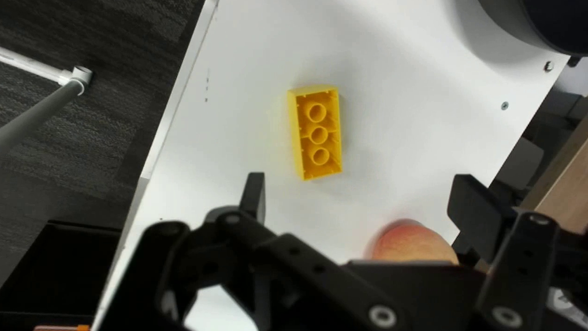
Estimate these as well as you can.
Query: What distance is the point at x=241, y=314 from the camera at?
a) 11.3 cm
b) 48.7 cm
c) 29.9 cm
d) 18.4 cm
Result: c
Query: How far does the point at x=259, y=22 lie from the point of view of this shot?
a) 22.2 cm
b) 31.7 cm
c) 15.6 cm
Result: a
Query: Guess how far the point at x=194, y=112 is from the lens.
a) 14.0 cm
b) 23.0 cm
Result: b
